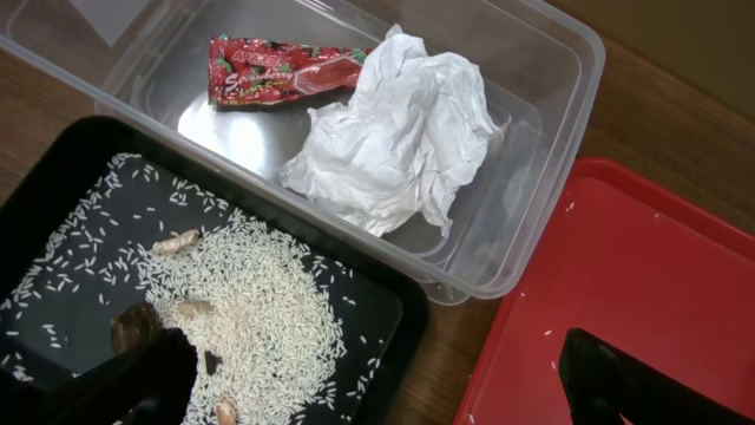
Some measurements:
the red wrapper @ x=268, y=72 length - 11.3 cm
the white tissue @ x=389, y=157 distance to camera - 26.7 cm
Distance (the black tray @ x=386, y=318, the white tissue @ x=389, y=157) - 11.9 cm
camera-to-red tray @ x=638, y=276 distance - 31.9 cm
